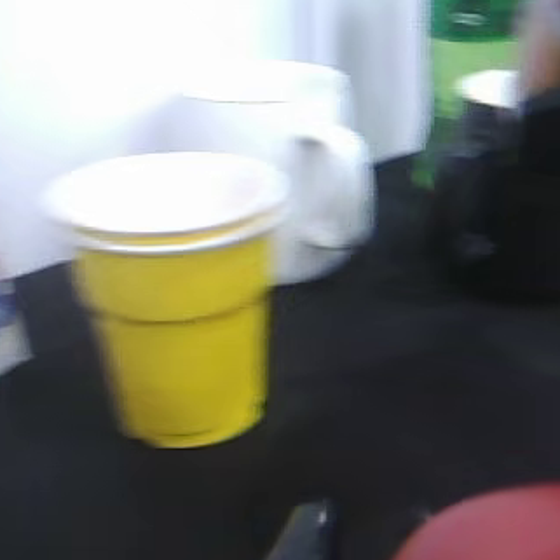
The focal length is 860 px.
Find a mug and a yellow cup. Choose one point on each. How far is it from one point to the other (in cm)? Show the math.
Mug: at (274, 112), depth ≈ 37.2 cm
Yellow cup: at (170, 227), depth ≈ 24.8 cm
Offset across the image ≈ 6.9 cm
Depth offset = 37.2 - 24.8 = 12.4 cm
Distance = √(offset across the image² + depth offset²) = √(6.9² + 12.4²) = 14.2 cm
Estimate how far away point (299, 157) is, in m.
0.38
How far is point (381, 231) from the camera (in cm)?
46.7
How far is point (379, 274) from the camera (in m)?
0.41
